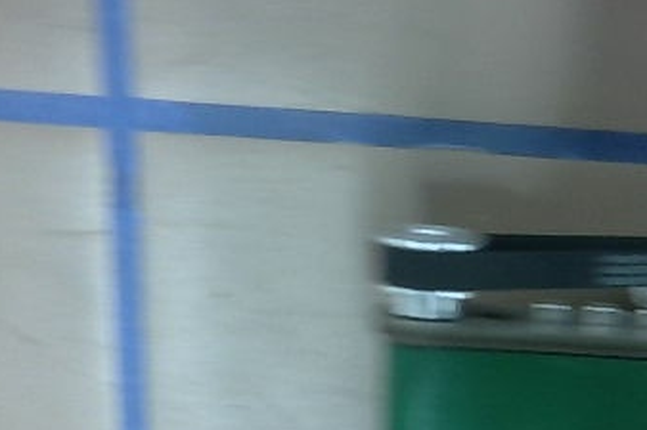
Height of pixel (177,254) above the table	0 millimeters
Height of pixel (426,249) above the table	70 millimeters
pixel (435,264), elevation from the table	70 millimeters
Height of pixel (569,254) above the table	59 millimeters
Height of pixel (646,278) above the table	54 millimeters
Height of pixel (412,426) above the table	73 millimeters
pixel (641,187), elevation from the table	0 millimeters
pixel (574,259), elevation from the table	59 millimeters
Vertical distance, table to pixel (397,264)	70 millimeters
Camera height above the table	291 millimeters
